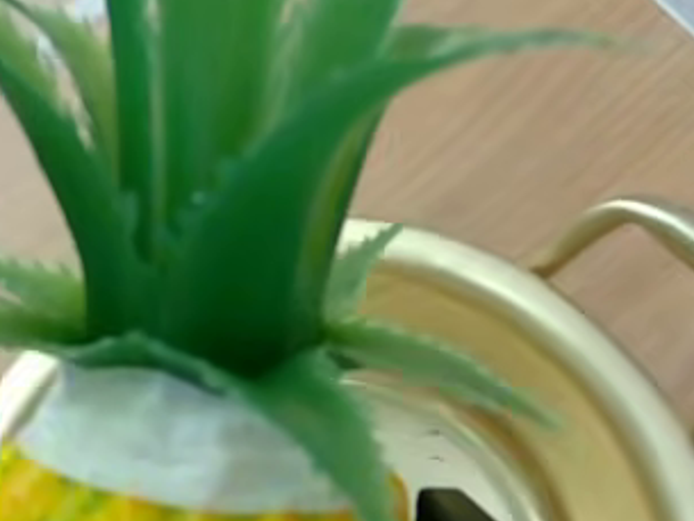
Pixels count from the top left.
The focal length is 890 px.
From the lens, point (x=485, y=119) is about 289 mm away.
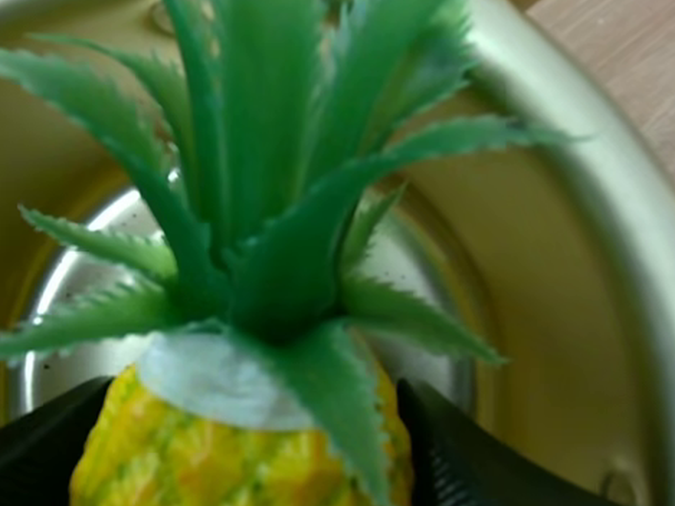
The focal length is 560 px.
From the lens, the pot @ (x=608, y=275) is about 79 mm away.
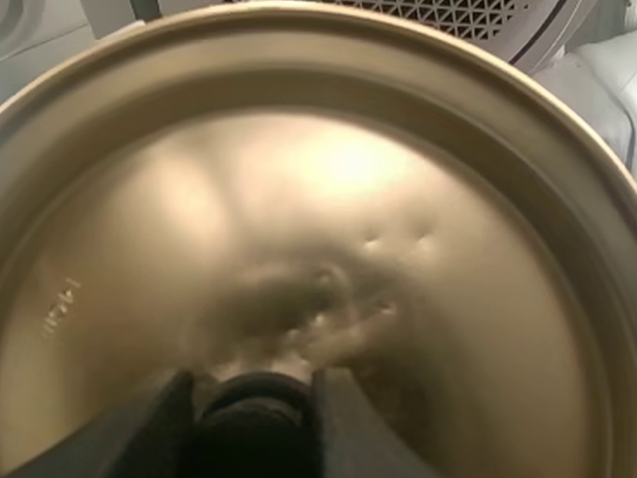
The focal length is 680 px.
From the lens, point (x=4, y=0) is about 1098 mm away.
